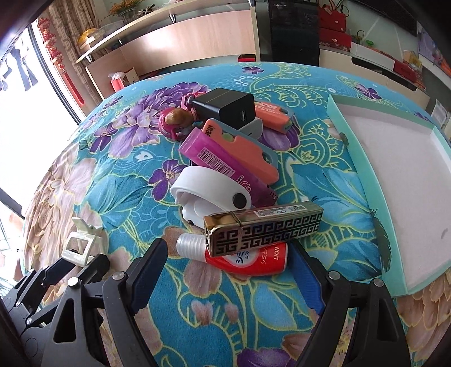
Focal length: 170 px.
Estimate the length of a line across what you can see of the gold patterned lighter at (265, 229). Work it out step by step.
Real size: about 2.3 cm
Endpoints: (261, 207), (268, 244)
Size in the image = sqrt((268 - 261)^2 + (244 - 207)^2) = 38 px
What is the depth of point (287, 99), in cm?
21.6
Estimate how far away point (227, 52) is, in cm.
102.2
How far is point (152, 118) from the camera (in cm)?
24.1
